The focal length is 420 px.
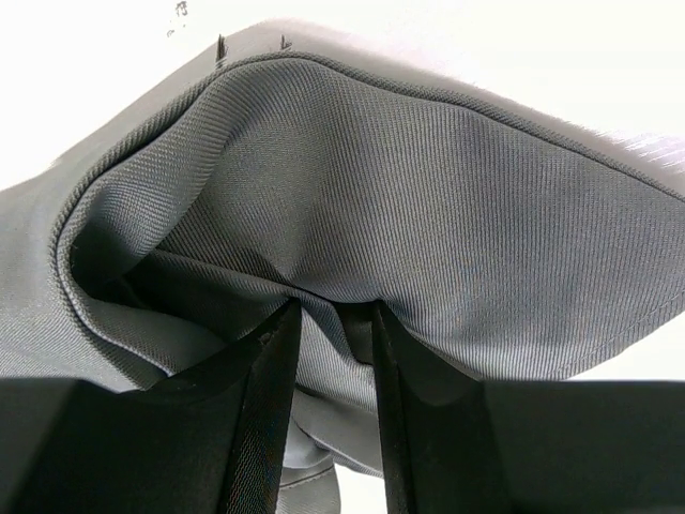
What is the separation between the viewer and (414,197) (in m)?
0.110

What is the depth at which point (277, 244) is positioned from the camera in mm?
124

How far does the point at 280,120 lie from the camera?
0.099 metres

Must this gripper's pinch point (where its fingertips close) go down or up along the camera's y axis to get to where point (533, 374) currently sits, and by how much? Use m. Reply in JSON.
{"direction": "down", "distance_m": 0.023}

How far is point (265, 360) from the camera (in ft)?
0.322

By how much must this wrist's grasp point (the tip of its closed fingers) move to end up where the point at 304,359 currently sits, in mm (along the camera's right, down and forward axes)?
(-12, 19, 4)

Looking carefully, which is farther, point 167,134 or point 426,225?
point 426,225

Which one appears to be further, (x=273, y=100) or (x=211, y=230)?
(x=211, y=230)

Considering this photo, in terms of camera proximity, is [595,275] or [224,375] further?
[595,275]

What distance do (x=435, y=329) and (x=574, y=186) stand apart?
6.0 centimetres

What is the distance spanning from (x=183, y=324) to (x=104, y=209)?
44 mm

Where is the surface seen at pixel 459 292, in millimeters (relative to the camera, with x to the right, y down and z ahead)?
(32, 12, 127)

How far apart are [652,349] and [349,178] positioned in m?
0.141

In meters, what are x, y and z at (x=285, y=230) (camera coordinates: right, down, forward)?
(-0.019, -0.007, 0.121)

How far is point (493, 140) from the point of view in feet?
0.331

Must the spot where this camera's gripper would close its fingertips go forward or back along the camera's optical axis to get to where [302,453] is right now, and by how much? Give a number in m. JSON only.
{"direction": "forward", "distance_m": 0.025}

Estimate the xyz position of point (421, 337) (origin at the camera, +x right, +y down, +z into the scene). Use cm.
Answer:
(2.3, 2.8, 14.1)

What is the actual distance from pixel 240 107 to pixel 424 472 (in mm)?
81

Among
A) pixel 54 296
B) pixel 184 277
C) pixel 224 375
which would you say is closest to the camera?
pixel 224 375

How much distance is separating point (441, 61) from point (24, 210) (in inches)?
4.39

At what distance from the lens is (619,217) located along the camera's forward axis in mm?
111

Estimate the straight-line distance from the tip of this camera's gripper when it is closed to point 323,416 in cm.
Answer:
5.1

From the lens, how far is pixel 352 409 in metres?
0.173

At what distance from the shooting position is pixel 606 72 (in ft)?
0.300

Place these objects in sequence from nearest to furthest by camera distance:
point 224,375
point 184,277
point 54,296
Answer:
point 224,375 → point 54,296 → point 184,277

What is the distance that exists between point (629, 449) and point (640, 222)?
0.101m

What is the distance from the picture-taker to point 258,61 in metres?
0.088
